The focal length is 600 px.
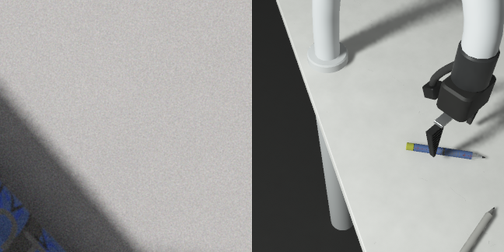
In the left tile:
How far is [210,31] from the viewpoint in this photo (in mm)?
88

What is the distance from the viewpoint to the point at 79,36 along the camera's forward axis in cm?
9.1

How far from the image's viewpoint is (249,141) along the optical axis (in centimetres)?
9.5

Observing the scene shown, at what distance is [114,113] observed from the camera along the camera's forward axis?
0.315 ft

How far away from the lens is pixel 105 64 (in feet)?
0.304

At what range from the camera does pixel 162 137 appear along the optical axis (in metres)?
0.097
